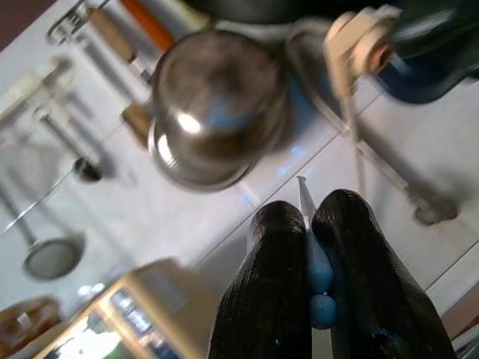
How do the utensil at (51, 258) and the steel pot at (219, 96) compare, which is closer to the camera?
the steel pot
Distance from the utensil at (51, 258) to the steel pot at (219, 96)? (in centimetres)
34.6 centimetres
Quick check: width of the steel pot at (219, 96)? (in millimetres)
163 millimetres
